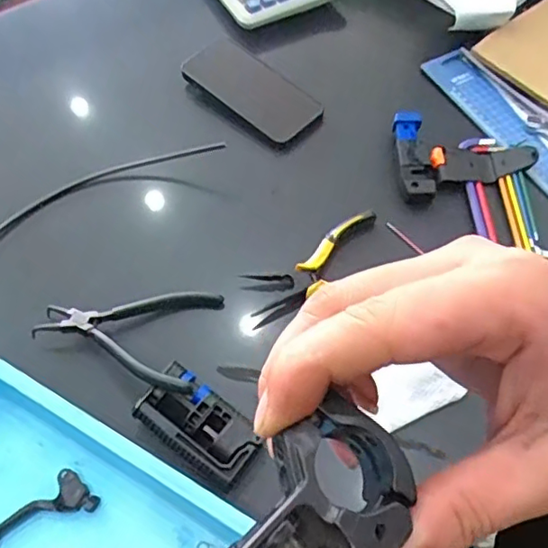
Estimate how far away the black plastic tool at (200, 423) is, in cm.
46.5
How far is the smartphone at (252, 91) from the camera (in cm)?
65.3
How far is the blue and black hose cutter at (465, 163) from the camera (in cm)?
61.0
